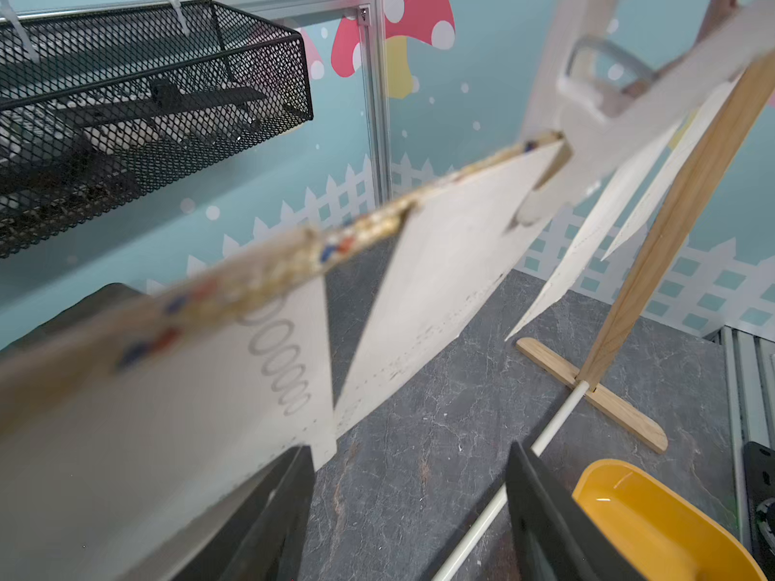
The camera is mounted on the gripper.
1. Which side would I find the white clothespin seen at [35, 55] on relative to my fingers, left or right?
Left
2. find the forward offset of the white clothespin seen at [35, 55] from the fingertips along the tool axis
26.9 cm
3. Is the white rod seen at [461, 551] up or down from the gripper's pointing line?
Down
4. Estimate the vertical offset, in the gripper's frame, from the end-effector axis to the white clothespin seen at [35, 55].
Up by 12.5 cm
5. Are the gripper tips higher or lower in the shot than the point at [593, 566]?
Higher
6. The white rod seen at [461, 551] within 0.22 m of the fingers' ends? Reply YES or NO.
NO
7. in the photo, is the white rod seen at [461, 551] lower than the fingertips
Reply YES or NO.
YES
